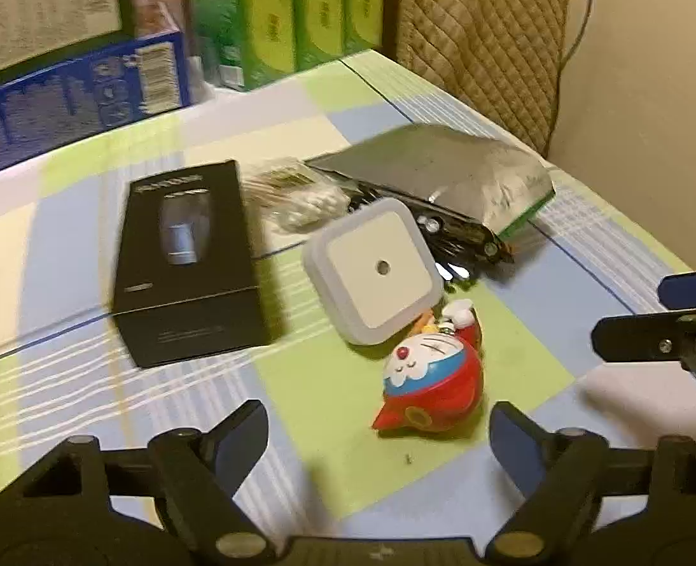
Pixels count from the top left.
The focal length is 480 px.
### Which one is less deep in the scene, the red toy near column 434, row 384 or the white square light near column 377, row 272?
A) the red toy B) the white square light
A) the red toy

### What is the Euclidean distance between the white square light near column 377, row 272 and the desk near column 415, row 504?
A) 220 millimeters B) 116 millimeters C) 32 millimeters D) 61 millimeters
B) 116 millimeters

### Identify the one closer to the camera: the point at column 681, row 535 or the point at column 668, row 394.
A) the point at column 668, row 394 B) the point at column 681, row 535
B) the point at column 681, row 535

